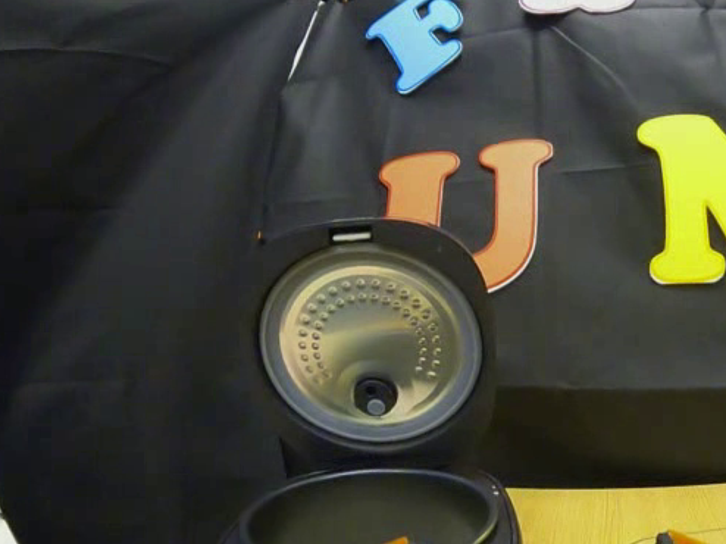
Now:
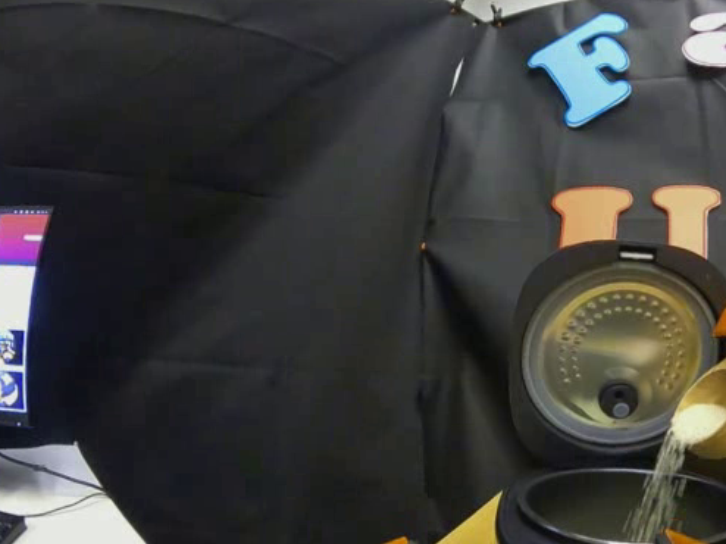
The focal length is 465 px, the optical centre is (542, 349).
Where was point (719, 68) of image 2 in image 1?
[557, 14]
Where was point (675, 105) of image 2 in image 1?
[508, 58]
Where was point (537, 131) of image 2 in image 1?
[369, 103]
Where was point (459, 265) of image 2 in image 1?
hidden
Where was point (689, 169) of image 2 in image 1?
[520, 123]
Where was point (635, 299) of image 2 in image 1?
[367, 283]
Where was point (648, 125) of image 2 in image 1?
[479, 82]
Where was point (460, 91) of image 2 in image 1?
[299, 73]
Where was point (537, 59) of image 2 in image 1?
[374, 29]
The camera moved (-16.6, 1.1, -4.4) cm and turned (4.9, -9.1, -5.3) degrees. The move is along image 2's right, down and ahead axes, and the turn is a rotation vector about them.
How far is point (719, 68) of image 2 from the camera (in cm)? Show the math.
In image 1: (557, 14)
Lens distortion: too large to triangulate
Depth ≈ 75.5 cm
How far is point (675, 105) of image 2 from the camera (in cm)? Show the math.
In image 1: (508, 58)
Lens distortion: too large to triangulate
Depth ≈ 80.4 cm
